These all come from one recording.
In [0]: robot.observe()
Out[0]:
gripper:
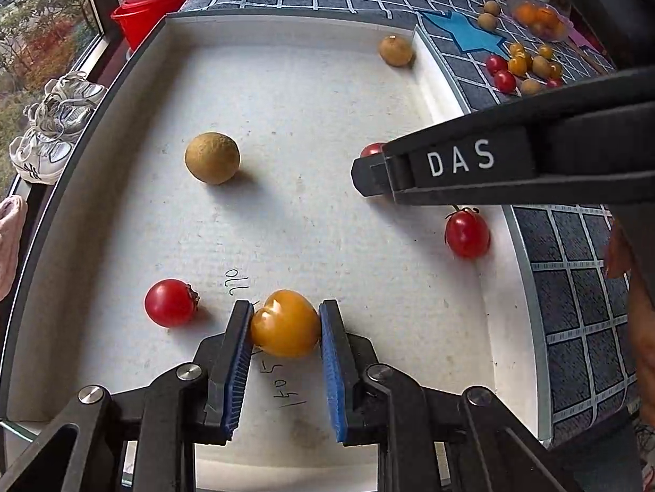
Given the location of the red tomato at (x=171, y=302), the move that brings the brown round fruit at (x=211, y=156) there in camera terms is 0.9 cm left, 6.0 cm down and 3.0 cm back.
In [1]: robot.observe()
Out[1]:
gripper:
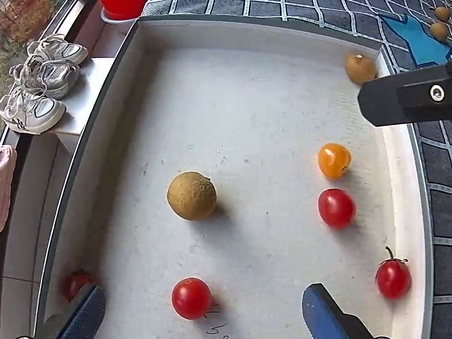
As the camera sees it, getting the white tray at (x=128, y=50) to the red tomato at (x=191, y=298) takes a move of 5.1 cm right, 16.7 cm down and 5.1 cm back.
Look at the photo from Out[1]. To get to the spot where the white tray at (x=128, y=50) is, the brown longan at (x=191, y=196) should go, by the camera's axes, 5.1 cm left, 11.6 cm up and 4.2 cm forward.
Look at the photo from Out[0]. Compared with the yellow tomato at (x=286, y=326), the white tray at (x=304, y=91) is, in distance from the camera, farther.
